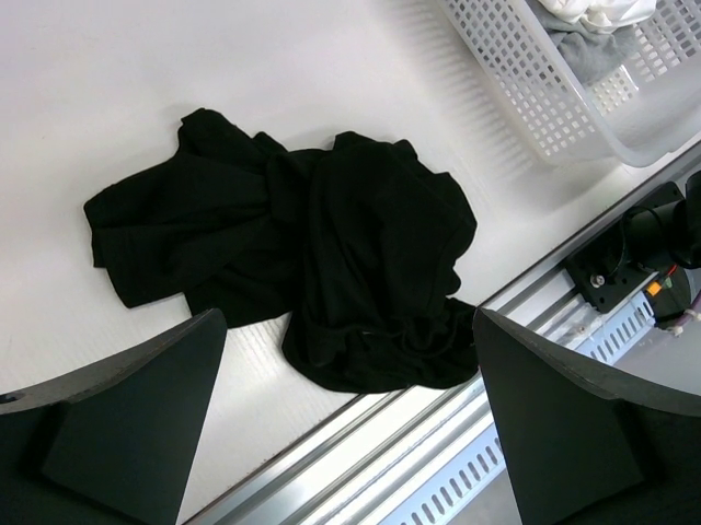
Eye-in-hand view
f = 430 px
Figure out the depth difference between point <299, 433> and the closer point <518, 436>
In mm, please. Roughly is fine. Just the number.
224
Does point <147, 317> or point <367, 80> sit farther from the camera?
point <367, 80>
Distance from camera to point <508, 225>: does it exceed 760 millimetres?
no
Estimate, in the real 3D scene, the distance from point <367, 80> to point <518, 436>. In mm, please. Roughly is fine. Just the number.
377
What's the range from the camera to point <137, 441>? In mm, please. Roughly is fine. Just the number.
91
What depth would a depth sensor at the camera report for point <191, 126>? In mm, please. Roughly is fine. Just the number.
333
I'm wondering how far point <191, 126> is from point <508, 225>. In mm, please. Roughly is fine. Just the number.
307
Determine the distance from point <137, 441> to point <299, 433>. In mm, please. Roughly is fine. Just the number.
261
